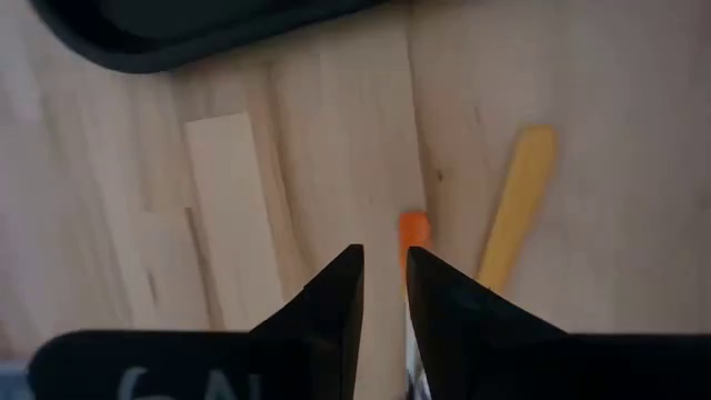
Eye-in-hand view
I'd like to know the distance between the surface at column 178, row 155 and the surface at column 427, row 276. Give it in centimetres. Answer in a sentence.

The straight-line distance between the surface at column 178, row 155 and the surface at column 427, row 276 is 18.6 cm.

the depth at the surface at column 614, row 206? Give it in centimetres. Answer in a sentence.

The surface at column 614, row 206 appears at a camera distance of 18.2 cm.

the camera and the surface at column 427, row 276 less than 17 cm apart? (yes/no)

Yes.

